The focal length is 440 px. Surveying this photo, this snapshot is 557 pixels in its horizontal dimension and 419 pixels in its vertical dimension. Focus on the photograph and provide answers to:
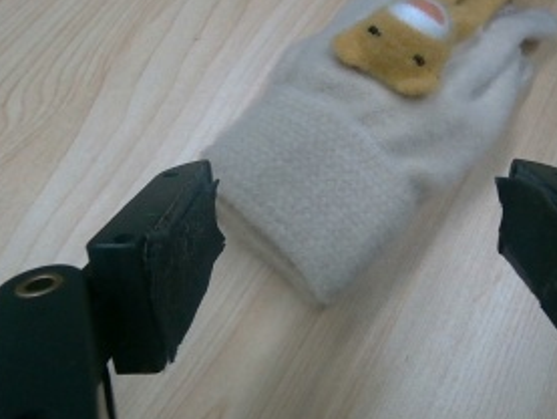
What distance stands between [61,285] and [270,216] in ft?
0.331

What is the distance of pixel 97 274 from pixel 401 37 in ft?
0.415

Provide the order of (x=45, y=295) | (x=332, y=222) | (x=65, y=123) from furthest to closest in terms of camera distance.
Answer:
(x=65, y=123)
(x=332, y=222)
(x=45, y=295)

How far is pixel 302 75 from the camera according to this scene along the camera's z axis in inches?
6.84

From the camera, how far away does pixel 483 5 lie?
0.635 ft

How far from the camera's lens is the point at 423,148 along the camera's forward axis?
0.165 metres

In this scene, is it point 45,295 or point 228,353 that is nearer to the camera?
point 45,295

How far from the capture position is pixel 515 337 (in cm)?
16.9

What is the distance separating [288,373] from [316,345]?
0.049 feet

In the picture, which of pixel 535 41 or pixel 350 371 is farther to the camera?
pixel 535 41

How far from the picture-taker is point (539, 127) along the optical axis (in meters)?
0.202

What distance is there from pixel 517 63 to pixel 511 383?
0.142 metres

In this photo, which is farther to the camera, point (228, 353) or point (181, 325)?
point (228, 353)

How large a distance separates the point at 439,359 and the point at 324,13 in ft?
0.595

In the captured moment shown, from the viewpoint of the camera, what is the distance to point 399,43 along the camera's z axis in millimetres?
150

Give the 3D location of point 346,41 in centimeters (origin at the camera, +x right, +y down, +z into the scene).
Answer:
(2.5, -6.2, 15.7)

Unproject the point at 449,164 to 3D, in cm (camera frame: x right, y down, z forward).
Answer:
(7.0, -1.8, 17.0)

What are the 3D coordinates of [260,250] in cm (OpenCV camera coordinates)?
(-0.7, 1.7, 17.9)

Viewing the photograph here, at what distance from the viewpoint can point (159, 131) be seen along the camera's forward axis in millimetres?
208

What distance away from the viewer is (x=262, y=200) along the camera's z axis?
0.555ft

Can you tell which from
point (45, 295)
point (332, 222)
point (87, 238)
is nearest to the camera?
point (45, 295)

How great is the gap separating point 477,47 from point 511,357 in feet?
0.432

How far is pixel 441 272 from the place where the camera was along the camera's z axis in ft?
0.588
